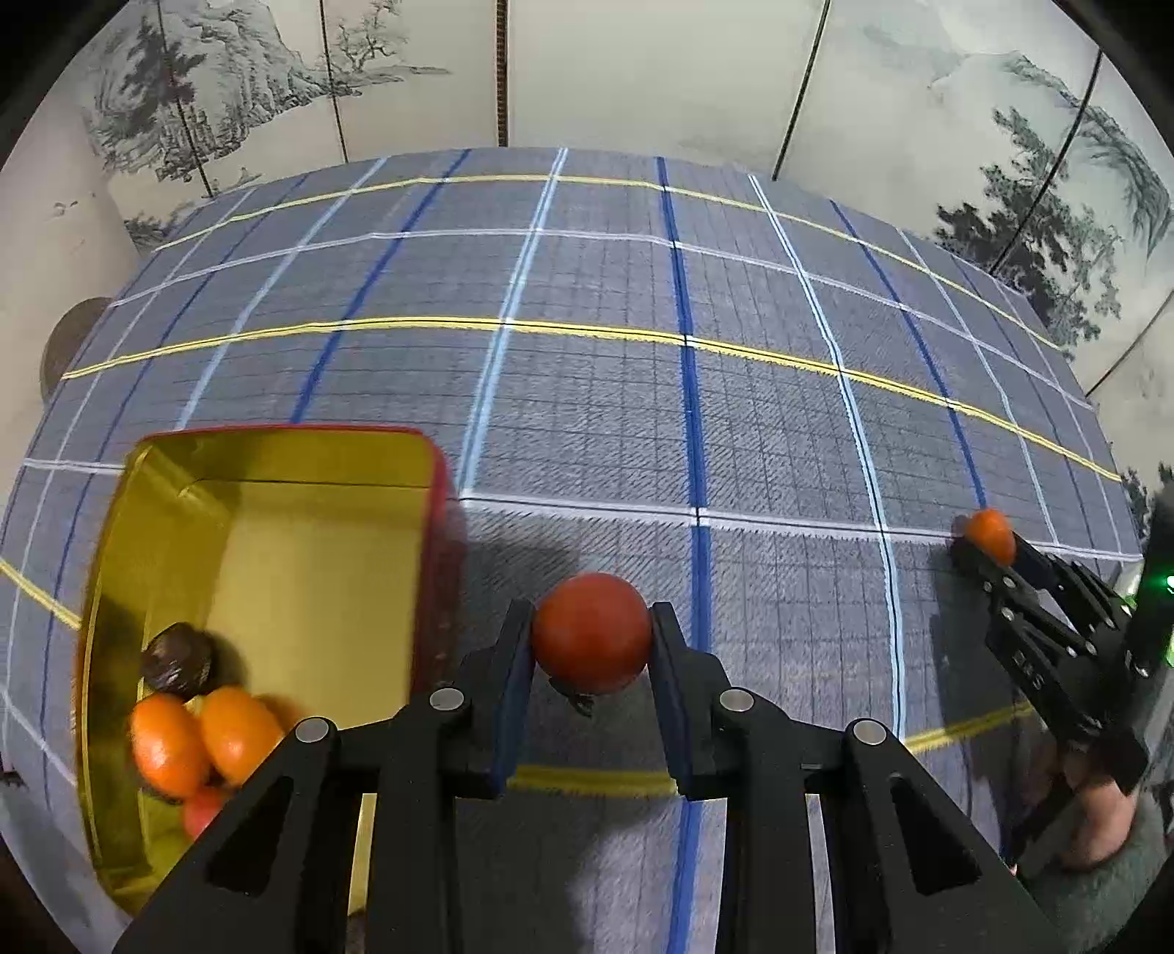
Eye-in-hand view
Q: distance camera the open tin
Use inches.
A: approx. 5.5 inches
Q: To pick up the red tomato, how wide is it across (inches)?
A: approx. 1.1 inches
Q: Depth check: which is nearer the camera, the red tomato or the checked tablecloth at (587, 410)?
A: the red tomato
